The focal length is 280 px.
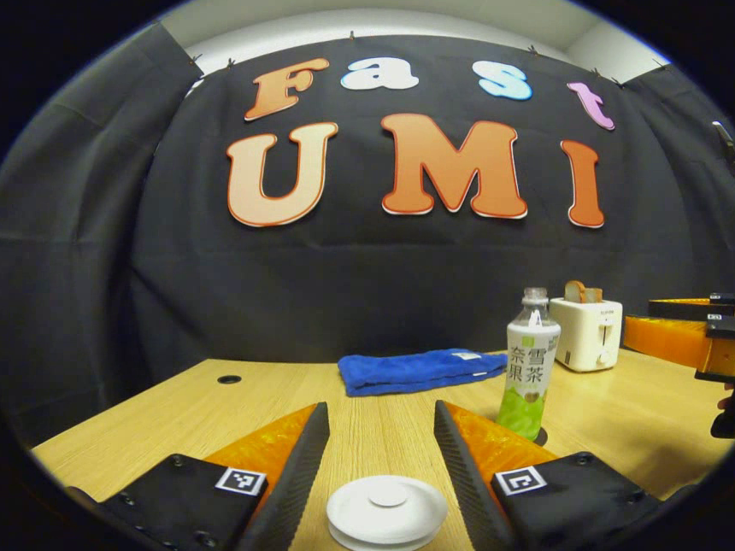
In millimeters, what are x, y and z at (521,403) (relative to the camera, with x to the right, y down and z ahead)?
(165, 155, 229)

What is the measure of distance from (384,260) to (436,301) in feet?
0.559

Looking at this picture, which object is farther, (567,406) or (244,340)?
(244,340)

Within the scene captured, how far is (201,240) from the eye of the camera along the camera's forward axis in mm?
649

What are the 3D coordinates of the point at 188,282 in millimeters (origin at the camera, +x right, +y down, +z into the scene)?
(-504, 14, 651)

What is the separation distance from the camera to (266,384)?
1.734ft

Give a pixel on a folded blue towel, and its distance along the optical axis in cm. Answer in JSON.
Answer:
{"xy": [420, 372], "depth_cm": 50.8}

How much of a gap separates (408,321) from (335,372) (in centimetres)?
23.0

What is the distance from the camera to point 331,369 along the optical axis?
644mm

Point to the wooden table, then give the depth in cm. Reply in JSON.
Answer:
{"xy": [190, 414], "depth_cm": 34.0}

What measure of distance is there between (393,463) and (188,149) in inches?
41.13

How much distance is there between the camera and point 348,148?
2.088ft

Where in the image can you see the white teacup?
(387, 535)

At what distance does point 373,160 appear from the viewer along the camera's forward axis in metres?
0.632

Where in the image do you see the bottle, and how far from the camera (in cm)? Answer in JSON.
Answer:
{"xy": [532, 377], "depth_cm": 22.4}

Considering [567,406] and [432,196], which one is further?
[432,196]

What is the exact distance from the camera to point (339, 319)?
0.671m

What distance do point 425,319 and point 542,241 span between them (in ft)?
1.230

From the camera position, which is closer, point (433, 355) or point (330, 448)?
point (330, 448)

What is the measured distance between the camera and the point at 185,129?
66.0 centimetres

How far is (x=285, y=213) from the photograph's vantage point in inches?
25.80
